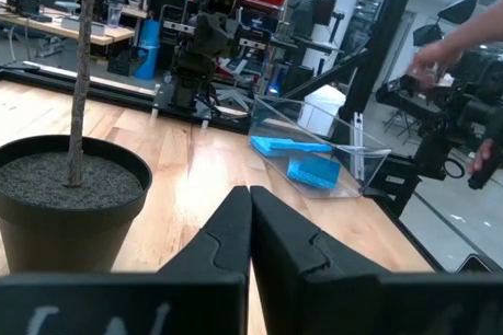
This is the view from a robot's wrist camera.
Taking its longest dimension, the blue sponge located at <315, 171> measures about 84 millimetres.
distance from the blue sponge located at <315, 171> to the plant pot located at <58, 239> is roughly 458 millimetres
